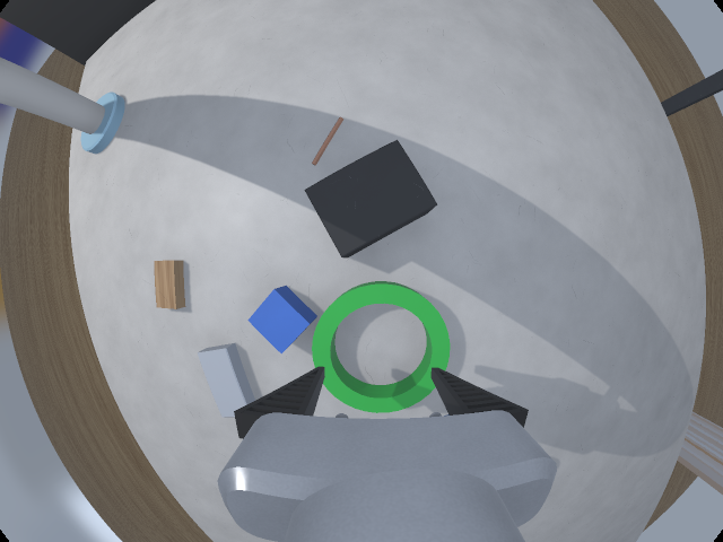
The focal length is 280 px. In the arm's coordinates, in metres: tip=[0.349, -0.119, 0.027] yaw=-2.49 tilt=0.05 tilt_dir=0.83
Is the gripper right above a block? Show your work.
Block: pixel (281, 317)
Going straight down, the gripper lands at: (378, 344)
Gap right in the picture ≈ -0.072 m
Gap up in the picture ≈ 0.025 m
Picture right, in the arm's axes = (cos(yaw), sin(yaw)) = (cos(-2.49), sin(-2.49)) = (-0.795, -0.606)
Picture up, in the arm's axes = (-sin(yaw), cos(yaw)) = (0.606, -0.795)
Move = gap right · picture right + gap up · picture up = -0.072 · (-0.795, -0.606) + 0.025 · (0.606, -0.795) = (0.072, 0.024) m
Target = tip + move = (0.349, -0.119) + (0.072, 0.024) = (0.421, -0.095) m
Length of the move = √(0.072² + 0.024²) = 0.076 m
Lined up (within 0.02 m)? 0.076 ≥ 0.02, so no
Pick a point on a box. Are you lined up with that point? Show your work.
Box: pixel (371, 199)
Going straight down, the gripper lands at: (378, 344)
Gap right in the picture ≈ -0.008 m
Gap up in the picture ≈ 0.109 m
Picture right, in the arm's axes = (cos(yaw), sin(yaw)) = (cos(-2.49), sin(-2.49)) = (-0.795, -0.606)
Picture up, in the arm's axes = (-sin(yaw), cos(yaw)) = (0.606, -0.795)
Move = gap right · picture right + gap up · picture up = -0.008 · (-0.795, -0.606) + 0.109 · (0.606, -0.795) = (0.072, -0.082) m
Target = tip + move = (0.349, -0.119) + (0.072, -0.082) = (0.421, -0.201) m
Length of the move = √(0.072² + (-0.082)²) = 0.109 m
Lined up (within 0.02 m)? 0.109 ≥ 0.02, so no
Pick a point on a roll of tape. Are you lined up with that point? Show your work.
Roll of tape: pixel (389, 392)
Going straight down, the gripper lands at: (378, 344)
Gap right in the picture ≈ 0.010 m
Gap up in the picture ≈ -0.036 m
Picture right, in the arm's axes = (cos(yaw), sin(yaw)) = (cos(-2.49), sin(-2.49)) = (-0.795, -0.606)
Picture up, in the arm's axes = (-sin(yaw), cos(yaw)) = (0.606, -0.795)
Move = gap right · picture right + gap up · picture up = 0.010 · (-0.795, -0.606) + (-0.036) · (0.606, -0.795) = (-0.030, 0.023) m
Target = tip + move = (0.349, -0.119) + (-0.030, 0.023) = (0.319, -0.096) m
Length of the move = √((-0.030)² + 0.023²) = 0.038 m
Lined up (within 0.02 m)? 0.038 ≥ 0.02, so no
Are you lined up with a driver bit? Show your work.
Driver bit: pixel (327, 141)
Going straight down, the gripper lands at: (378, 344)
Gap right in the picture ≈ -0.046 m
Gap up in the picture ≈ 0.167 m
Picture right, in the arm's axes = (cos(yaw), sin(yaw)) = (cos(-2.49), sin(-2.49)) = (-0.795, -0.606)
Picture up, in the arm's axes = (-sin(yaw), cos(yaw)) = (0.606, -0.795)
Move = gap right · picture right + gap up · picture up = -0.046 · (-0.795, -0.606) + 0.167 · (0.606, -0.795) = (0.138, -0.105) m
Target = tip + move = (0.349, -0.119) + (0.138, -0.105) = (0.487, -0.224) m
Length of the move = √(0.138² + (-0.105)²) = 0.173 m
Lined up (within 0.02 m)? 0.173 ≥ 0.02, so no
